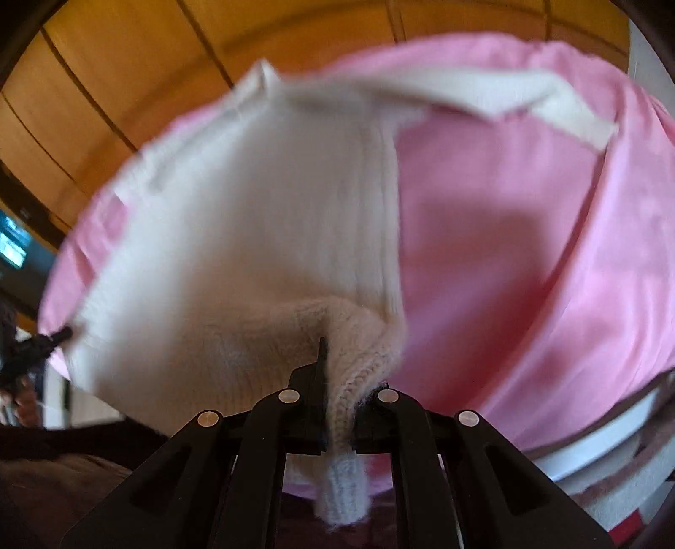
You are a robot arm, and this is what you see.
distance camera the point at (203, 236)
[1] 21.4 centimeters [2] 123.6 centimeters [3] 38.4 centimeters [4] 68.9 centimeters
1

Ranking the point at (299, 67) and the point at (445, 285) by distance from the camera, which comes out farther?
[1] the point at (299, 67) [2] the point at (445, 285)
1

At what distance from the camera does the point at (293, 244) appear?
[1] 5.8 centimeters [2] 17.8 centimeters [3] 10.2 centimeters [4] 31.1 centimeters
2

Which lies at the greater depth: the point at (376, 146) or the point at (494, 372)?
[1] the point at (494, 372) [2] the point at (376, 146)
2

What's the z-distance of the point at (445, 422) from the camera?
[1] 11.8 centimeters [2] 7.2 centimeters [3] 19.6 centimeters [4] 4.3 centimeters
2

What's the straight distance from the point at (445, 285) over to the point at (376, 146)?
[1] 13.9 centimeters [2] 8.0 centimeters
1

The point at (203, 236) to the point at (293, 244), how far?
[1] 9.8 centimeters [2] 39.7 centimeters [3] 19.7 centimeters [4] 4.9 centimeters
1

